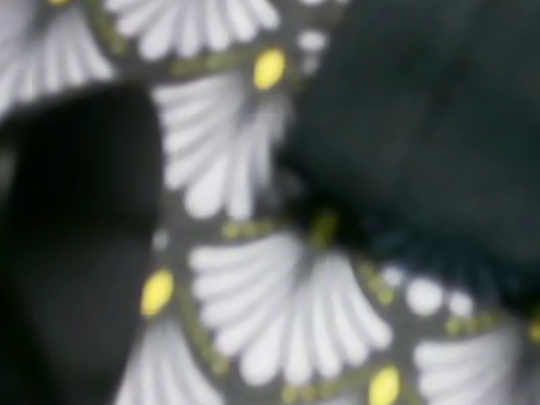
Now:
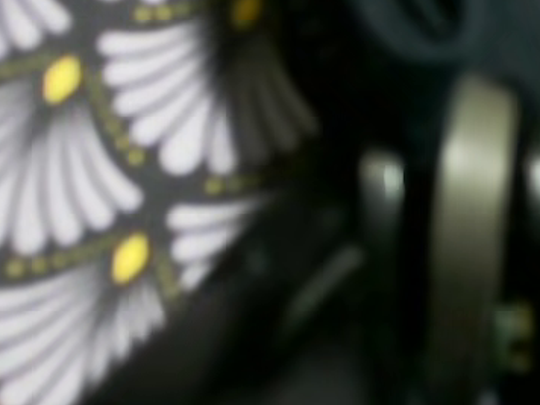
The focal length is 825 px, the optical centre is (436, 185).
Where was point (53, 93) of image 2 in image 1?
[268, 81]
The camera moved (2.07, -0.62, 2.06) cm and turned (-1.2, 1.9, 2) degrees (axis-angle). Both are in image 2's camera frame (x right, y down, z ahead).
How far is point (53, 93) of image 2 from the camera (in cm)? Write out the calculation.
Match in image 1: (268, 81)
Lens distortion: small
Without the rotation = (268, 81) rotated by (1.2, -1.9, -2) degrees = (235, 69)
Parallax in x = 235 - 53 = 182 px
Pixels from centre = 235 - 436 = -201 px
Depth = (focal length * move right - pixels from centre * move ahead) / parallax = (825 * 2.07 - (-201) * 2.06) / 182 = (1707.75 - (-414.06)) / 182 = 2121.81 / 182 = 11.7 cm
